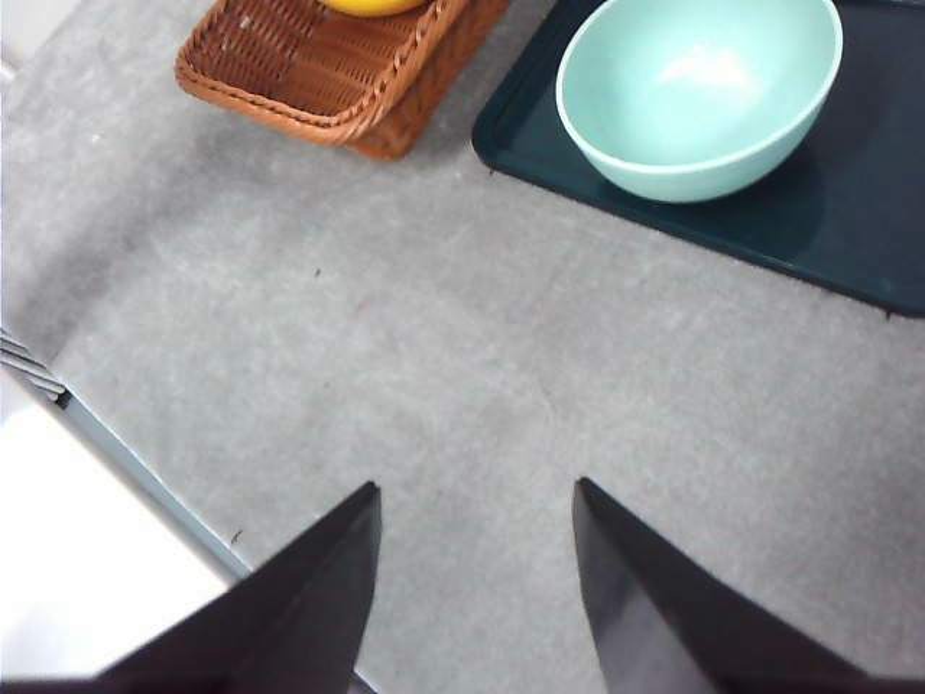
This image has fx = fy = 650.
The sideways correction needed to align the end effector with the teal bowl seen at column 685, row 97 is 0.11 metres right.
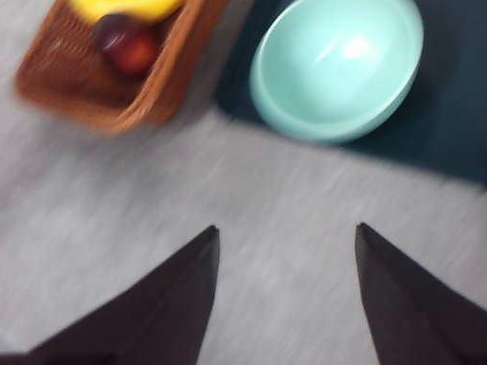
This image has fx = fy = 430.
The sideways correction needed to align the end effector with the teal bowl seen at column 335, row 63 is 0.04 metres right.
